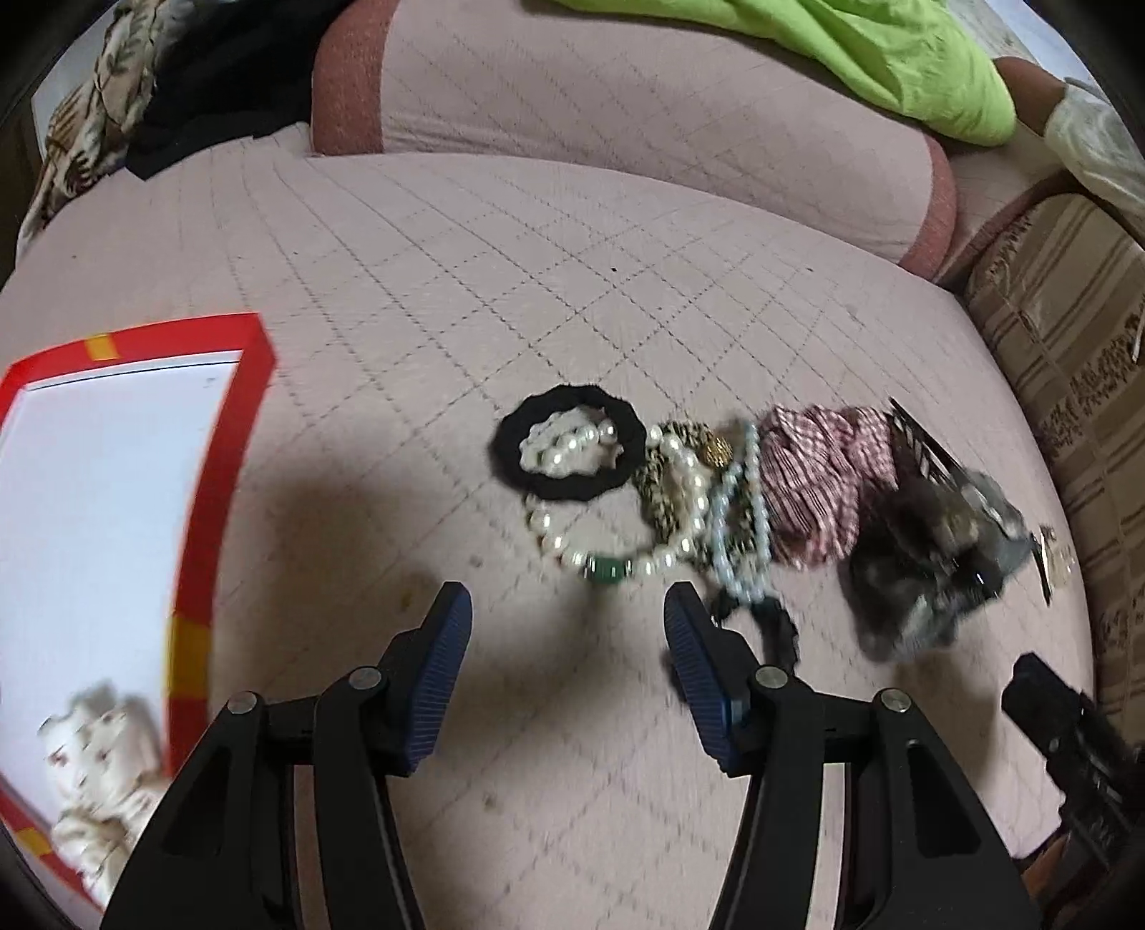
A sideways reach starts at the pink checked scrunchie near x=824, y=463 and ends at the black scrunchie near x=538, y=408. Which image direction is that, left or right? left
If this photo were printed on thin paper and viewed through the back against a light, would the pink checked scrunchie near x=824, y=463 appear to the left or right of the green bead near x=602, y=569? left
